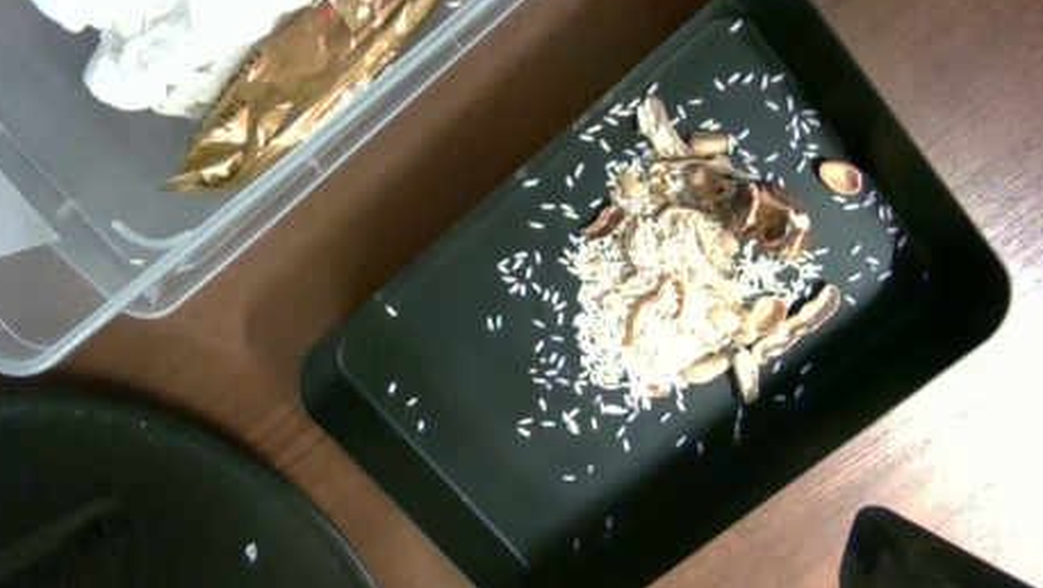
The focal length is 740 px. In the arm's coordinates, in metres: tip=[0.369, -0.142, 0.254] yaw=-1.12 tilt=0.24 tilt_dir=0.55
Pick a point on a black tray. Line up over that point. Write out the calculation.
Black tray: pixel (563, 513)
Spot straight below the gripper: (505, 243)
Error right in the image ≈ 0.030 m
Error up in the image ≈ -0.141 m
Image right, in the arm's axes = (cos(yaw), sin(yaw)) = (cos(-1.12), sin(-1.12)) = (0.436, -0.900)
Image up, in the arm's axes = (-sin(yaw), cos(yaw)) = (0.900, 0.436)
Move = error right * image right + error up * image up = 0.030 * (0.436, -0.900) + (-0.141) * (0.900, 0.436) = (-0.114, -0.088) m
New position = tip + move = (0.369, -0.142) + (-0.114, -0.088) = (0.255, -0.230) m
Length of the move = sqrt((-0.114)^2 + (-0.088)^2) = 0.144 m
Lined up already (within 0.02 m)? 0.144 >= 0.02, so no
